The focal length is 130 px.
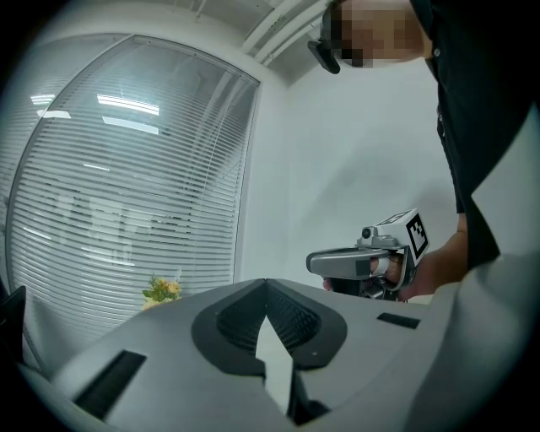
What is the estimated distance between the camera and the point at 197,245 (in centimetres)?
43.0

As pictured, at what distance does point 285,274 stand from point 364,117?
0.853 metres

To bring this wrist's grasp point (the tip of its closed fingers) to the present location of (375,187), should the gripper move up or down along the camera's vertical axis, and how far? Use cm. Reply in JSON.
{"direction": "up", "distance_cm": 15.8}

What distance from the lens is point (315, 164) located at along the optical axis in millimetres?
599

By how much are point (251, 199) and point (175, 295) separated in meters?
0.464

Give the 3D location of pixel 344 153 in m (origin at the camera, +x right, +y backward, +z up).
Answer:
(0.337, -0.486, 0.284)

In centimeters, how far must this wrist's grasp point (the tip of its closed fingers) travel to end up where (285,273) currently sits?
56.1

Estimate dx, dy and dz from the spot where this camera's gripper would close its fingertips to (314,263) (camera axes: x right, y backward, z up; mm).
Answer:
(47, -35, -5)

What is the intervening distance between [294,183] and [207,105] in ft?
2.043

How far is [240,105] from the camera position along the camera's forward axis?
0.613 m

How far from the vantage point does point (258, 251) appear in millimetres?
556

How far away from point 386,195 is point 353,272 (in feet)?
1.316

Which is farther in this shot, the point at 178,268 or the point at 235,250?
the point at 235,250

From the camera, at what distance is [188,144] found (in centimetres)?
43.0

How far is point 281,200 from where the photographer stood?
0.678 m

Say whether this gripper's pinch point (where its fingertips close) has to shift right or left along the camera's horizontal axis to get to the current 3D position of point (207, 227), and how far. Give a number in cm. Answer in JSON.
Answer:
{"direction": "left", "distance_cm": 24.6}

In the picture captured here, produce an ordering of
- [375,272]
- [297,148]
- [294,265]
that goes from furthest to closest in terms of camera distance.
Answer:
[297,148] > [294,265] > [375,272]

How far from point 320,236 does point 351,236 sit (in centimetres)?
13.4

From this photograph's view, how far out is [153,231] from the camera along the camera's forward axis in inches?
13.22

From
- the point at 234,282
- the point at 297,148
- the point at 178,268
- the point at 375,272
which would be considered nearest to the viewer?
the point at 375,272

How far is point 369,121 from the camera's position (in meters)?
0.396

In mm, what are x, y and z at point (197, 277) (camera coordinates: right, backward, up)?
(-269, -409, -227)

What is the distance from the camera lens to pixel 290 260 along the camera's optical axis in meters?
0.613

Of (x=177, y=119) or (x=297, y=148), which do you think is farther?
(x=297, y=148)

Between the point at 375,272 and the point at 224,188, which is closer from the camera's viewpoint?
the point at 375,272

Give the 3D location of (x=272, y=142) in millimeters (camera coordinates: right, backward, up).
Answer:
(21, -699, 447)

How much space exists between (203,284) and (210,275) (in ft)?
0.146
